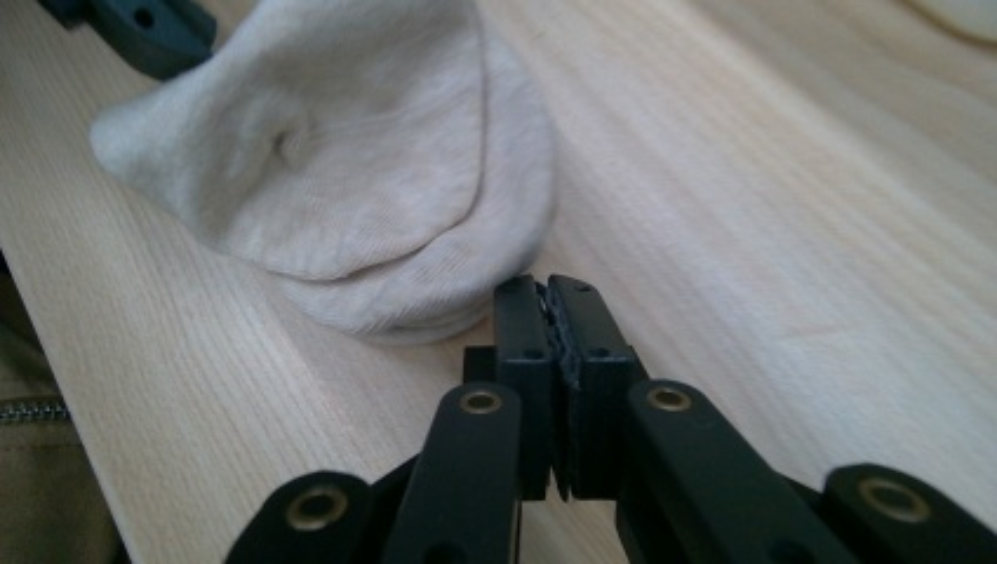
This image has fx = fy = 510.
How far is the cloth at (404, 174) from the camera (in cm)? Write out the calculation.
Real size ~ 7.1 cm
Endpoints: (230, 41), (525, 266)
Apparent size = sqrt((525 - 230)**2 + (266 - 41)**2) = 371 px
Depth = focal length * real size / apparent size = 510 * 7.1 / 371 = 9.8 cm
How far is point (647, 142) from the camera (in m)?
0.14
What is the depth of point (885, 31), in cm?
14.0
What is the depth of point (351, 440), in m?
0.12
